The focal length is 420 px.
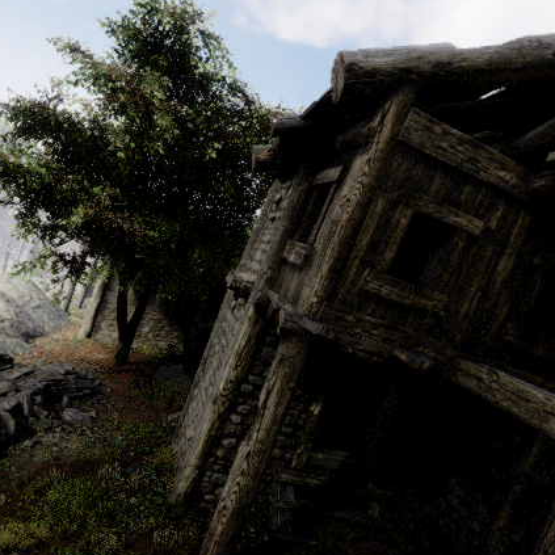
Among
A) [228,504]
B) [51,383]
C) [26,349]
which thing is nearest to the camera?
[228,504]

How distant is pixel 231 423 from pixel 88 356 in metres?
13.3

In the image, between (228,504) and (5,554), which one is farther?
(5,554)

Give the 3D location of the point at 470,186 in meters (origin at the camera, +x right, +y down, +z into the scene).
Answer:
(2.64, -1.20, 5.88)

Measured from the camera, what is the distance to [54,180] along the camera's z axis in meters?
12.5

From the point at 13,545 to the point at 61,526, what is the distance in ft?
2.39

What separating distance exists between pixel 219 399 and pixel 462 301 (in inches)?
176

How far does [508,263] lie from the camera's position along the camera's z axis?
6037 millimetres

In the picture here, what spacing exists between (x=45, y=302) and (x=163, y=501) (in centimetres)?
2058

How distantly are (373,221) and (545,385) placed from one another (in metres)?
3.86

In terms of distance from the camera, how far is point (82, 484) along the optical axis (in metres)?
7.17

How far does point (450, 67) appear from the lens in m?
5.48

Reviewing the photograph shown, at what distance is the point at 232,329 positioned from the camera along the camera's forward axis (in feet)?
28.3

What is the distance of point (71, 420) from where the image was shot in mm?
10721

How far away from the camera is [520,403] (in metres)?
4.74

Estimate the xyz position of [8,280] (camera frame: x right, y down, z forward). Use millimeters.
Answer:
(-15331, 277, 24244)

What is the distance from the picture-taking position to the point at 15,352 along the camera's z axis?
16637mm

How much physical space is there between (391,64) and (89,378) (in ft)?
44.7

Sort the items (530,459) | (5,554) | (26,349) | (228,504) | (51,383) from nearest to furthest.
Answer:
(228,504), (5,554), (530,459), (51,383), (26,349)

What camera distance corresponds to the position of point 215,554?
5.37 meters

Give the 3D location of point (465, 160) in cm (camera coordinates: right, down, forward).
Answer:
(249, -151, 573)

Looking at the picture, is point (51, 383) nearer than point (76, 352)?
Yes

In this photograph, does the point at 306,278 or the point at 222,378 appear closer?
the point at 306,278
